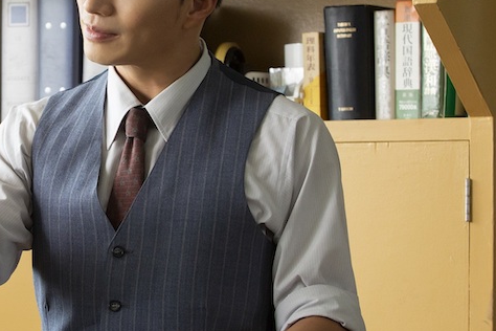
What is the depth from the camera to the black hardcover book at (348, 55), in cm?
227.9
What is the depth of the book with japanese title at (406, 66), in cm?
225.2
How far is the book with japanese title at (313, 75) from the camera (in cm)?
232.0
